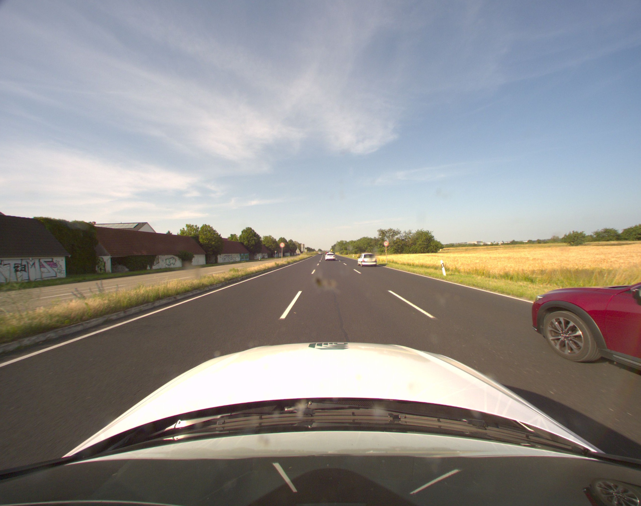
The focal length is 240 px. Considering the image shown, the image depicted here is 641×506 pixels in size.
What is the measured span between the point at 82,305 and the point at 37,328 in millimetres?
1265

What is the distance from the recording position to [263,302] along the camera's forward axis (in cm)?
752

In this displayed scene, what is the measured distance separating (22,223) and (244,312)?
34.7 meters

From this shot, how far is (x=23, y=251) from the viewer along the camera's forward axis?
74.7ft

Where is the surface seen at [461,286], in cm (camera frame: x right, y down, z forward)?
(577, 146, 1016)

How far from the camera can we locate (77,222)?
99.0ft

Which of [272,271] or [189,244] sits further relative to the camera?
[189,244]

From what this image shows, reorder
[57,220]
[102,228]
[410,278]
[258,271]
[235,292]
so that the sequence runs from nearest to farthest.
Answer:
[235,292]
[410,278]
[258,271]
[57,220]
[102,228]

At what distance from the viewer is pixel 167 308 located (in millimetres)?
6765

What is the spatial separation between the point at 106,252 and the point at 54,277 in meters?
6.84

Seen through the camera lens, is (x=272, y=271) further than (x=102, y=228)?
No

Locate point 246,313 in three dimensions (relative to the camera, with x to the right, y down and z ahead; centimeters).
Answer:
(-203, 158, 619)

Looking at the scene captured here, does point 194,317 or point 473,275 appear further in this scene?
point 473,275

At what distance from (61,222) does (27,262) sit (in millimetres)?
7605

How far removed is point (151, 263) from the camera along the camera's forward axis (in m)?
38.8

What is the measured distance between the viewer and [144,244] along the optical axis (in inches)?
1531

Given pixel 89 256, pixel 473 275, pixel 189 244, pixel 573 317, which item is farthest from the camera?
pixel 189 244

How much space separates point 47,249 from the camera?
978 inches

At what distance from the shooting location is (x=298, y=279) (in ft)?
46.3

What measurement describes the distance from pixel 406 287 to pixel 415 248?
63.7m

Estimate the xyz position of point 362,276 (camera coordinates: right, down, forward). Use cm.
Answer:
(242, 155, 1546)

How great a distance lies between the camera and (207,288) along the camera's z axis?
33.6 feet

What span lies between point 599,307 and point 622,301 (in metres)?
0.21
